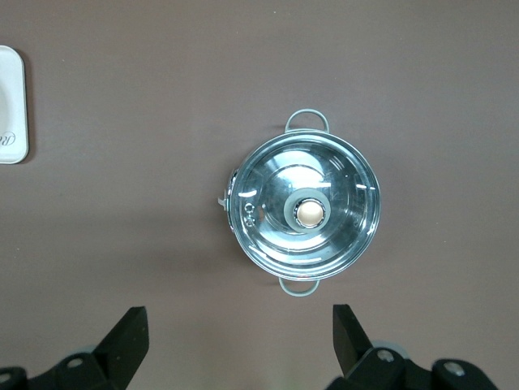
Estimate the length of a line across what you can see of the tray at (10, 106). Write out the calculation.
True span ≈ 21.4 cm
Edge pixels: (14, 50), (14, 163)
Span in pixels = 163 - 50 = 113 px
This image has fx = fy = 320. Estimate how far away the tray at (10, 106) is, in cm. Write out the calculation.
Distance from the camera = focal length * true span / span in pixels = 320 * 21.4 / 113 = 60.6 cm
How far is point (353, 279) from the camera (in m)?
0.653
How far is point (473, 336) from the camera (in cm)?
67.0
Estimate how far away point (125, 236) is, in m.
0.640
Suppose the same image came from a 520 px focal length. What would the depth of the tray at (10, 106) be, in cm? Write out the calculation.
Distance from the camera = focal length * true span / span in pixels = 520 * 21.4 / 113 = 98.5 cm
